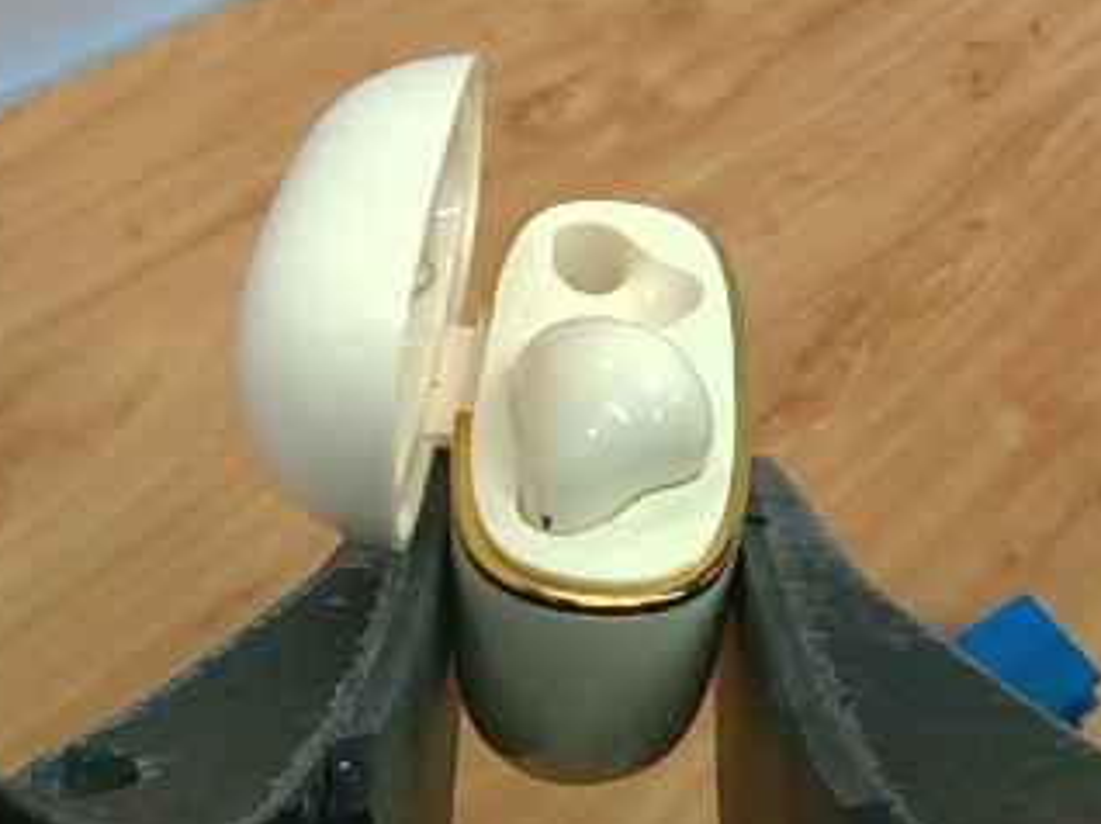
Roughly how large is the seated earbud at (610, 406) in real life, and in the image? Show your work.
Real size ≈ 1.5 cm
Endpoints: (603, 315), (619, 515)
Size in pixels = sqrt((619 - 603)^2 + (515 - 315)^2) = 201 px
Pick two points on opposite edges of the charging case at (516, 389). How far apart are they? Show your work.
Real size ≈ 5.0 cm
Endpoints: (308, 133), (719, 638)
Size in pixels = sqrt((719 - 308)^2 + (638 - 133)^2) = 651 px
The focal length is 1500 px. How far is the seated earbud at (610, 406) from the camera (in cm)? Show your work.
Distance from the camera = focal length * real size / size in pixels = 1500 * 1.5 / 201 = 11.2 cm
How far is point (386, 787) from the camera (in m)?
0.08
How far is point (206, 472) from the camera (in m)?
0.54
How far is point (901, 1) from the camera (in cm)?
80.5
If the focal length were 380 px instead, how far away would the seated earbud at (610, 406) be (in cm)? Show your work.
Distance from the camera = focal length * real size / size in pixels = 380 * 1.5 / 201 = 2.8 cm
